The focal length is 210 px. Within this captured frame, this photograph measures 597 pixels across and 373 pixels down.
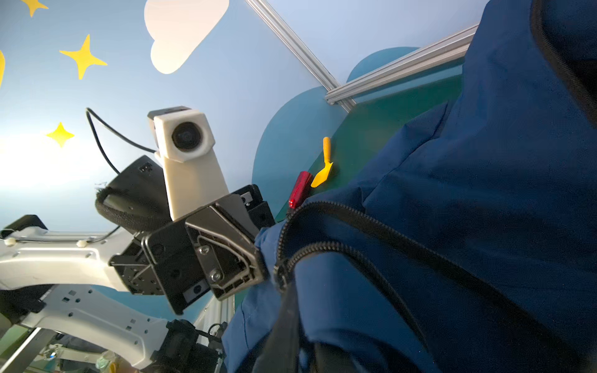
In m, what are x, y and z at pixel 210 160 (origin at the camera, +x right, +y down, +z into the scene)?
(-0.074, -0.010, 0.176)

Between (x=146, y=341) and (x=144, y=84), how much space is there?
2.021 feet

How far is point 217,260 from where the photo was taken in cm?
14.9

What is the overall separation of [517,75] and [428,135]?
5.13 inches

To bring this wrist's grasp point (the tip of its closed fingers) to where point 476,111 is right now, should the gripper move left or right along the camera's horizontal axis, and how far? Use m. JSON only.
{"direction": "right", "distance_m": 0.211}

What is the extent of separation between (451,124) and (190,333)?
602mm

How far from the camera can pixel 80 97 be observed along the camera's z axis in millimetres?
576

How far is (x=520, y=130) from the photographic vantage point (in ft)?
0.662

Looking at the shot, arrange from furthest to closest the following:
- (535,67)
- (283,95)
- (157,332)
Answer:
1. (283,95)
2. (157,332)
3. (535,67)

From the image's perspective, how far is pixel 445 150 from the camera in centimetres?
26.2

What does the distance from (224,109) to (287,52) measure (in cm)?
29.8

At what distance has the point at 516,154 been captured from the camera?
0.200m

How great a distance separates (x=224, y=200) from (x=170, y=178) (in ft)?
0.147

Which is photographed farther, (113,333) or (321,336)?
(113,333)

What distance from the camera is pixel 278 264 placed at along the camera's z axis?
10.2 cm

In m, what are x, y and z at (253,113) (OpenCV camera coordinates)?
(-0.161, -0.197, 0.736)

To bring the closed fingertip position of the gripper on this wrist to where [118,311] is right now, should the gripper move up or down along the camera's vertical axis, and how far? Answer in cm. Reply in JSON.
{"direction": "down", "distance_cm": 18.3}

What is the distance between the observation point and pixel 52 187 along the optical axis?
57.7 cm

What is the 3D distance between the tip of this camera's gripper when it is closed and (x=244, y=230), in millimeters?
57

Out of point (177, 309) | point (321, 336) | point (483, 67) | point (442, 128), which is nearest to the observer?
point (321, 336)

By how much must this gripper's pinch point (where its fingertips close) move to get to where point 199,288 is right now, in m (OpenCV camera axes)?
(-0.077, 0.034, 0.070)

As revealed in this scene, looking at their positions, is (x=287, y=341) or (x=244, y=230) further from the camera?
(x=244, y=230)

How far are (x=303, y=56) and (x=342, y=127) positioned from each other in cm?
27.8

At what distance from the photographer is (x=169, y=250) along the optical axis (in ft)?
0.488

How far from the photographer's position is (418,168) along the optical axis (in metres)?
0.289

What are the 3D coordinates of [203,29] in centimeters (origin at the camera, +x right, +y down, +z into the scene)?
(-30.1, -42.3, 65.7)

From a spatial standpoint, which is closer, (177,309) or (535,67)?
(177,309)
